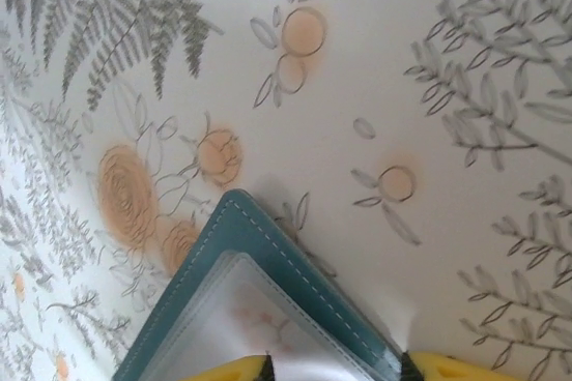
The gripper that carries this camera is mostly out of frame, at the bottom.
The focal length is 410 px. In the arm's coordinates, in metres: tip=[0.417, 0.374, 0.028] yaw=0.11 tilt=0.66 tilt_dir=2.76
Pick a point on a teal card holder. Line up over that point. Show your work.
Teal card holder: at (240, 228)
Spot straight below the gripper: (358, 357)
Error right in the image ≈ -0.036 m
Error up in the image ≈ 0.030 m
Image right, in the arm's axes = (cos(yaw), sin(yaw)) = (cos(0.11), sin(0.11)) = (0.994, 0.110)
Image up, in the arm's axes = (-sin(yaw), cos(yaw)) = (-0.110, 0.994)
Move = error right × image right + error up × image up = -0.036 × (0.994, 0.110) + 0.030 × (-0.110, 0.994) = (-0.039, 0.026) m
New position = tip + move = (0.417, 0.374) + (-0.039, 0.026) = (0.378, 0.400) m
Distance to move = √((-0.039)² + 0.026²) = 0.047 m
Already lined up (within 0.02 m)? 0.047 ≥ 0.02, so no
